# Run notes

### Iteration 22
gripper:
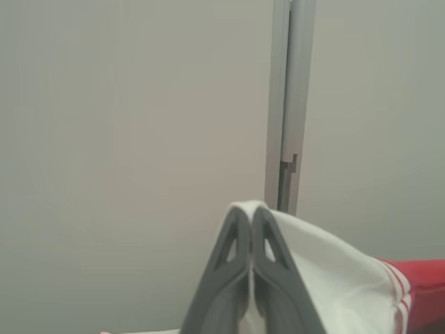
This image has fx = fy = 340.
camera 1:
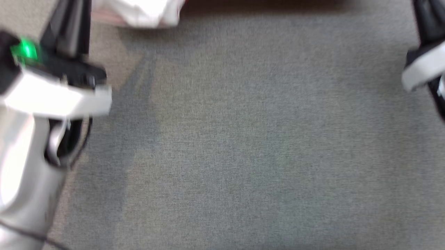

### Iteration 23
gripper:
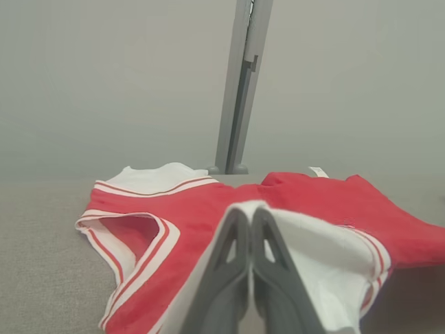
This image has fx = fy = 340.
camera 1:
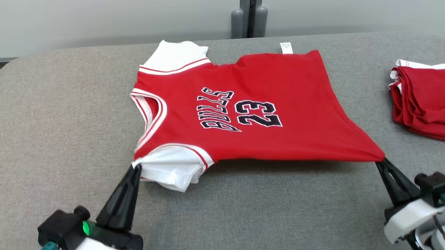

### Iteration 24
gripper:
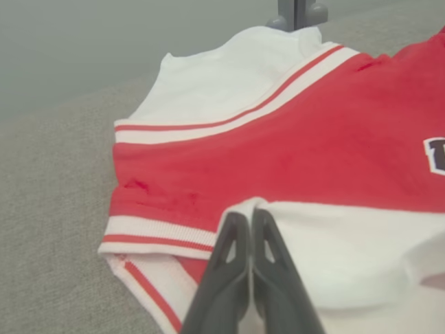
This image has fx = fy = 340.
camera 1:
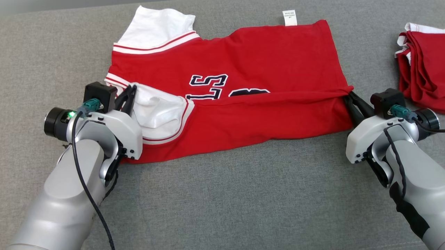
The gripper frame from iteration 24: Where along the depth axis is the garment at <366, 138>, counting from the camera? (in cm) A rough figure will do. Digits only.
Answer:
16
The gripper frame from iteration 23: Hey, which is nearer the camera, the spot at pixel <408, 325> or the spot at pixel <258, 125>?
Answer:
spot at pixel <408, 325>
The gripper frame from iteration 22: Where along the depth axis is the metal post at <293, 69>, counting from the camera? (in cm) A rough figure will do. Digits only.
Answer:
57
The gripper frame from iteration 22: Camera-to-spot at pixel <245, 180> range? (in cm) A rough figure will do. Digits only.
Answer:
57
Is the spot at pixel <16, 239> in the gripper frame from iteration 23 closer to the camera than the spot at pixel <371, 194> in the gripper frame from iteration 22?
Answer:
Yep.
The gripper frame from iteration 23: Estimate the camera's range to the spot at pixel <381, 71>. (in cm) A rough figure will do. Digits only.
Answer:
81
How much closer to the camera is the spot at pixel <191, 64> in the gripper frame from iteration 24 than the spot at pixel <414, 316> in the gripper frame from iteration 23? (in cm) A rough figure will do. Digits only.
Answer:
4
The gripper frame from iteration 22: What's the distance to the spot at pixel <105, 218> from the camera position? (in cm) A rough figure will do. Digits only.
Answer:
51
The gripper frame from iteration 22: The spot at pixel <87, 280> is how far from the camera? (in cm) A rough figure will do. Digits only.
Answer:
52
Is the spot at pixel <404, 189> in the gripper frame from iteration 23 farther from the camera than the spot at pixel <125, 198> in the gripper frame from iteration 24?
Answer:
Yep.
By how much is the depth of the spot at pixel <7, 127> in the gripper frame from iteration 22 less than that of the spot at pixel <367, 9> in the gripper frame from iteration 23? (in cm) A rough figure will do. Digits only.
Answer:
28
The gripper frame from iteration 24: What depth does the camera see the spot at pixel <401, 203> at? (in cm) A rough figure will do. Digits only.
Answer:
14
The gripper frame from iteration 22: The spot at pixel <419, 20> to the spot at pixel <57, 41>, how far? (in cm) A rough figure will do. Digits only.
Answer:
60
